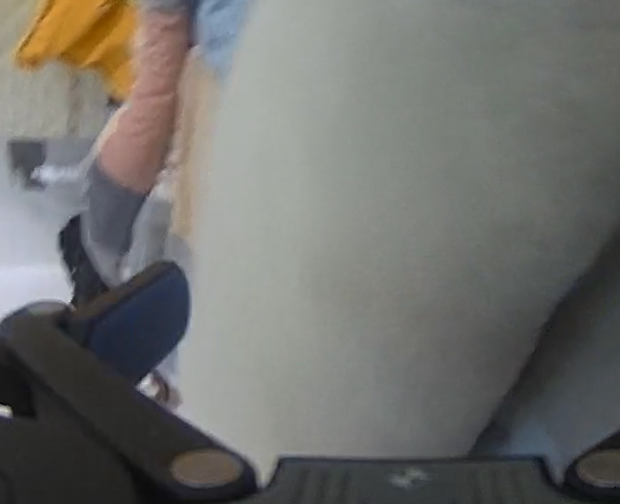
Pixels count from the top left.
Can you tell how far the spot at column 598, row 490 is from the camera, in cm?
5.8 cm
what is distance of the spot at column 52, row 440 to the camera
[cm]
6.6 cm
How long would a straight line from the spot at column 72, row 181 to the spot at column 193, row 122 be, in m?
0.879 m
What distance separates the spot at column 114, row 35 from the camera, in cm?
105.5 cm
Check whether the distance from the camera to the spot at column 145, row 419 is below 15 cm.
yep
